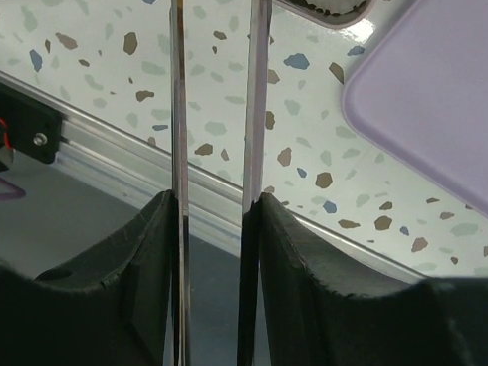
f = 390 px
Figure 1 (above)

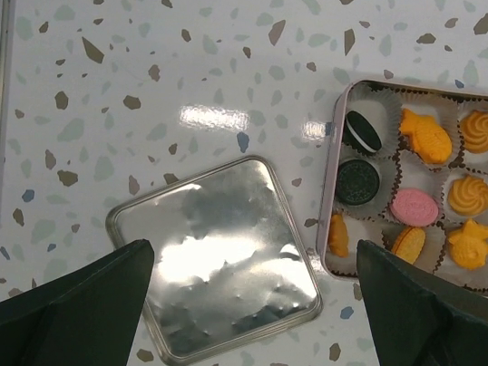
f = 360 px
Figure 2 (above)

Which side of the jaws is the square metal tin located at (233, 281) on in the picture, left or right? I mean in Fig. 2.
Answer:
Left
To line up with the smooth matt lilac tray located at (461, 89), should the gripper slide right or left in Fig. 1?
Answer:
Right
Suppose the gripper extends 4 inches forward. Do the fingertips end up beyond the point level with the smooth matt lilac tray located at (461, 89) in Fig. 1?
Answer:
No
